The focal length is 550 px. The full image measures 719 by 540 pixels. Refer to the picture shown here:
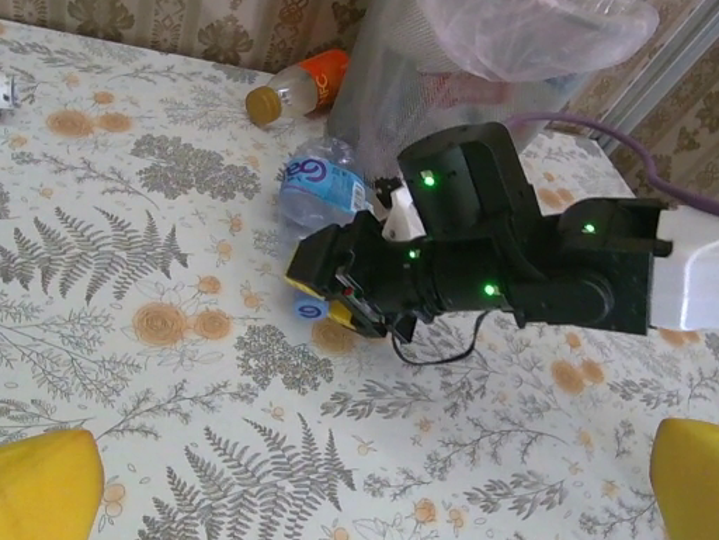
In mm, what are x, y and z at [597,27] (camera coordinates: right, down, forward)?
(193, -197, 434)

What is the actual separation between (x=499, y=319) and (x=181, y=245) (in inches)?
13.14

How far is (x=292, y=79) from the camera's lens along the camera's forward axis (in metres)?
0.628

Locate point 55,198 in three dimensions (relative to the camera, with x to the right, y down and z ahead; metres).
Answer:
(-0.262, -0.061, 0.467)

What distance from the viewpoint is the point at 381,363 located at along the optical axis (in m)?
0.495

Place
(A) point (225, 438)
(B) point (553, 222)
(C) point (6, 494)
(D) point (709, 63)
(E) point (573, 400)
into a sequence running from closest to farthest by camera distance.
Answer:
(C) point (6, 494) < (B) point (553, 222) < (A) point (225, 438) < (E) point (573, 400) < (D) point (709, 63)

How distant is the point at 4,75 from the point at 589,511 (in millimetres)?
636

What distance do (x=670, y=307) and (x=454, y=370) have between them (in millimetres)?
248

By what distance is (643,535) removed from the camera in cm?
49.1

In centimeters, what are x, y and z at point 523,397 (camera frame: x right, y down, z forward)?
(15.9, 12.3, 53.4)

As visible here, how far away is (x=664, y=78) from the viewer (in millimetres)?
900

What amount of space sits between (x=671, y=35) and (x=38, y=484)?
1.046 meters

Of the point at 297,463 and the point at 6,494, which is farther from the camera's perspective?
the point at 297,463

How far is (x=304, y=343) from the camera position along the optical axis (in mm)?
476

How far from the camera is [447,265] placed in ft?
1.219

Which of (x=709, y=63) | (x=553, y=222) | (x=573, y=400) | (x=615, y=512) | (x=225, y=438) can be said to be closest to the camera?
(x=553, y=222)

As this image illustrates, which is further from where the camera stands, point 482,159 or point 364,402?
point 364,402

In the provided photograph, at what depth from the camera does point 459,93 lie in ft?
1.654

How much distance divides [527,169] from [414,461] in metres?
0.517

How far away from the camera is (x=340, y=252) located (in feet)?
1.338

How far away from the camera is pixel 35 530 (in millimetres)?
78

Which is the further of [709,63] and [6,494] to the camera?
[709,63]

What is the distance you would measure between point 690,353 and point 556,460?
30.5cm
